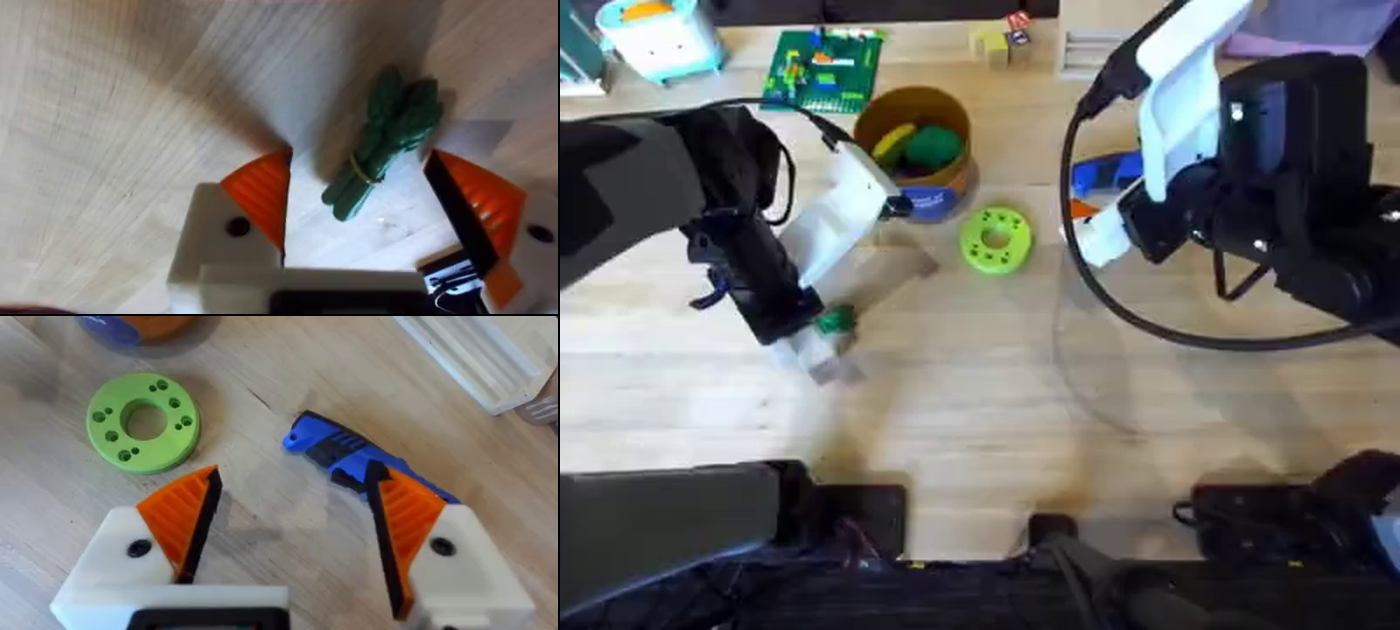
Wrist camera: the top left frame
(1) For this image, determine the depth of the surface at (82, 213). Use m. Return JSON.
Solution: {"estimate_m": 0.208}
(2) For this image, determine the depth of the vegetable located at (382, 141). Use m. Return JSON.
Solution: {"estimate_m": 0.148}
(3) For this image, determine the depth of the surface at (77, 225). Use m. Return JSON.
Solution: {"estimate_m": 0.217}
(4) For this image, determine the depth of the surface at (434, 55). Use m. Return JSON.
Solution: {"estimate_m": 0.142}
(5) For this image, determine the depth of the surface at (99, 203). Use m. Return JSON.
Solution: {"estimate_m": 0.202}
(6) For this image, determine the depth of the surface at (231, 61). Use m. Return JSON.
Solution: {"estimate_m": 0.139}
